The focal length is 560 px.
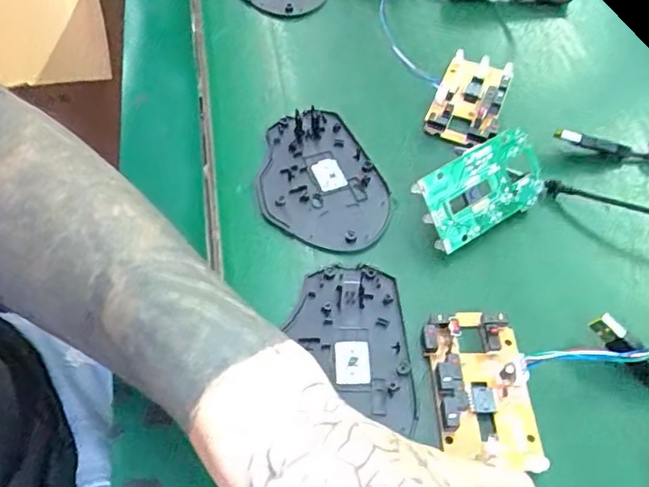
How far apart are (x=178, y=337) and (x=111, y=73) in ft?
1.427

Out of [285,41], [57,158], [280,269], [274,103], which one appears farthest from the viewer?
[285,41]

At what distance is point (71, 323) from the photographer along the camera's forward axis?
224 millimetres

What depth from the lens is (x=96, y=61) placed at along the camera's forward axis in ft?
1.820

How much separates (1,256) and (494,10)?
426 millimetres

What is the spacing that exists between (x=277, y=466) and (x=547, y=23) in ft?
1.417

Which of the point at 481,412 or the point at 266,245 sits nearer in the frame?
the point at 481,412

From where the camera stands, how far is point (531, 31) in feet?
1.486

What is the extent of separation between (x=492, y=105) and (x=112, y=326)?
0.926 ft

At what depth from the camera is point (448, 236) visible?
30.8 cm

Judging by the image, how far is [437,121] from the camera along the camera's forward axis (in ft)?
1.218

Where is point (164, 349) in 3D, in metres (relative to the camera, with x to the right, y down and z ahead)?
(-0.056, 0.037, 0.195)

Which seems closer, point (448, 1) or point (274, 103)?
point (274, 103)

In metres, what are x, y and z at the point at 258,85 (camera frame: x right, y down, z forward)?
(-0.047, -0.112, 0.398)

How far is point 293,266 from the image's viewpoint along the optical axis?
0.313m

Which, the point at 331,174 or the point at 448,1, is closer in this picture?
the point at 331,174

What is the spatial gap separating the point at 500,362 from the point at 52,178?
0.224 metres

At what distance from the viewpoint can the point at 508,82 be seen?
391mm

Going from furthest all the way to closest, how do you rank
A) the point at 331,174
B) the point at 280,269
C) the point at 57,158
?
the point at 331,174 > the point at 280,269 > the point at 57,158

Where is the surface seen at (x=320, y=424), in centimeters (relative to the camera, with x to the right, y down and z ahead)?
(-0.1, 6.0, 18.5)

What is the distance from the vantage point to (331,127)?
0.369 m

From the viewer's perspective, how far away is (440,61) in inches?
16.39

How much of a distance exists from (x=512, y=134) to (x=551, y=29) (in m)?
0.186
